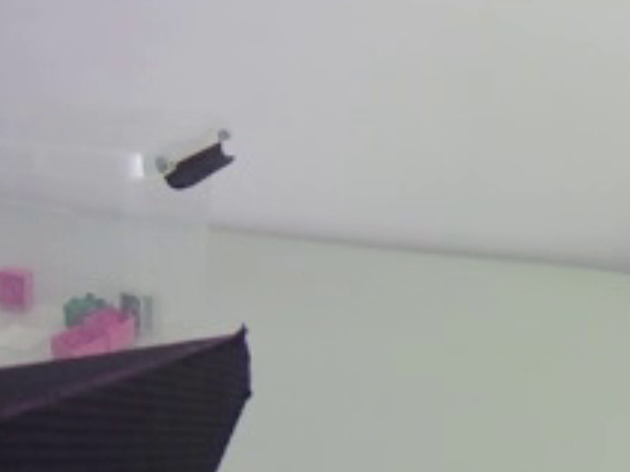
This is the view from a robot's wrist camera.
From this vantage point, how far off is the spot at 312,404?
0.467m
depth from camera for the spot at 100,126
0.557m
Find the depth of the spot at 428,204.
0.807m
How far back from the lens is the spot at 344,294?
0.664m
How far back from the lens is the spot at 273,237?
0.827m
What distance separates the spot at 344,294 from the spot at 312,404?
0.210m
